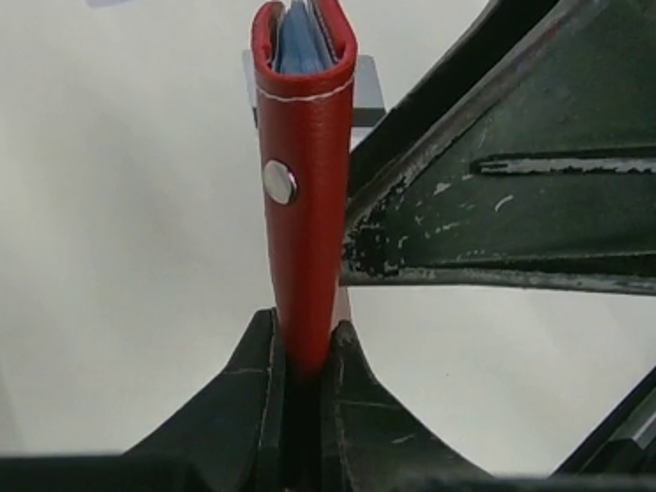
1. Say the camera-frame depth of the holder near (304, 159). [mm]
97 millimeters
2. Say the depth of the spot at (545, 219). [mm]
136 millimeters
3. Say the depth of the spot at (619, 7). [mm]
124 millimeters
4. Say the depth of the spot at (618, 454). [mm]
412 millimeters
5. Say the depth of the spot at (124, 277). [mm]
321 millimeters
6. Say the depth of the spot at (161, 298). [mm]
326 millimeters
